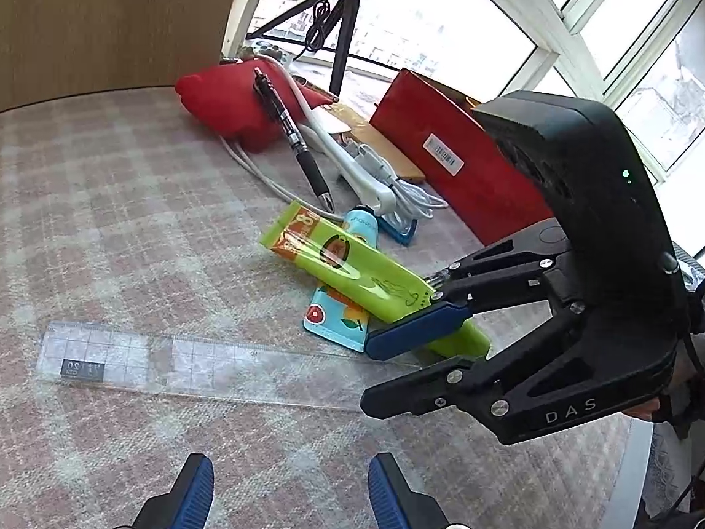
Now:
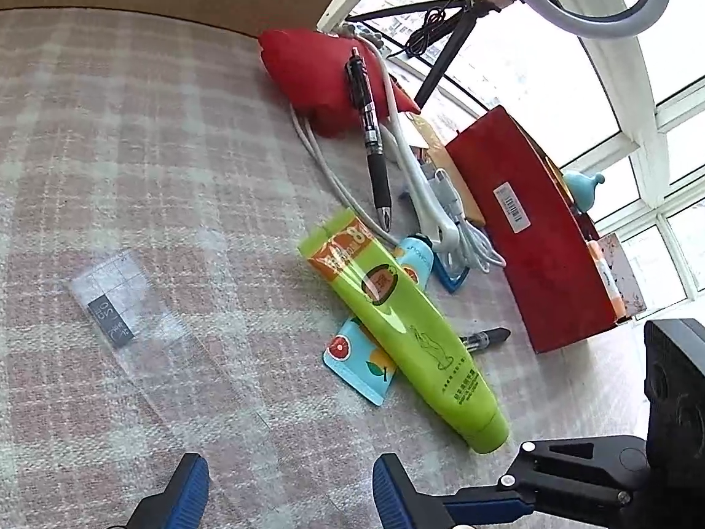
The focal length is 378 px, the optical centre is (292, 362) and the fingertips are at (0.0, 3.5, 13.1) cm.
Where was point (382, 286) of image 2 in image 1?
[338, 252]
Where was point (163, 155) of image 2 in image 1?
[130, 211]
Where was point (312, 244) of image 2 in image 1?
[270, 237]
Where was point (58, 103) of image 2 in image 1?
[32, 196]
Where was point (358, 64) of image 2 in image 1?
[264, 82]
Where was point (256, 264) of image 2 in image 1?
[229, 271]
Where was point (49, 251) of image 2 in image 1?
[66, 307]
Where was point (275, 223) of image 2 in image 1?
[235, 236]
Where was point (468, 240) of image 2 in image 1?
[405, 196]
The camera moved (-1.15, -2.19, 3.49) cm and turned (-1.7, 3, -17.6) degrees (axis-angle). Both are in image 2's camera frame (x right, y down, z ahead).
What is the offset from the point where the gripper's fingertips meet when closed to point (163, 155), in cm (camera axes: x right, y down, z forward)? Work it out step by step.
Match in image 1: (130, 211)
Lens distortion: too large to triangulate
Estimated depth: about 15.5 cm
Right of the camera: about -6.2 cm
Down from the camera: about -10.0 cm
From the fingertips = (right, down, depth) - fingertips = (-6.2, -10.0, 15.5) - (0.0, 3.5, 13.1) = (-6.2, -13.5, 2.4) cm
Is that point where the fingertips would close? no
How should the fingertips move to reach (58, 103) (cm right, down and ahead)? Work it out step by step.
Match in image 1: (32, 196)
Lens distortion: too large to triangulate
Estimated depth: about 13.1 cm
Right of the camera: about -12.0 cm
Down from the camera: about -13.2 cm
From the fingertips = (right, down, depth) - fingertips = (-12.0, -13.2, 13.1) - (0.0, 3.5, 13.1) = (-12.0, -16.7, 0.0) cm
Is that point where the fingertips would close? no
